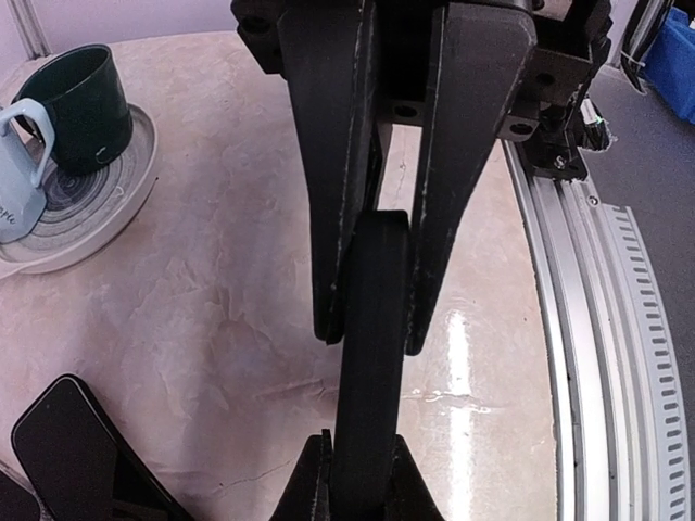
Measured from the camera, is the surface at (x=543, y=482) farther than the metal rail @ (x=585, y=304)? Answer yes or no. no
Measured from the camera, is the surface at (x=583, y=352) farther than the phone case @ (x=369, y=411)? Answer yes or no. yes
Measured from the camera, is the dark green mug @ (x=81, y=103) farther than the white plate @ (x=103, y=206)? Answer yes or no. no
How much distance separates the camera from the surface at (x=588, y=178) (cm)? 31.3cm.
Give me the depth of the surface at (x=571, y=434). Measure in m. About 0.200m from the camera.
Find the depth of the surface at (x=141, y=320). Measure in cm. That's 22.6cm.
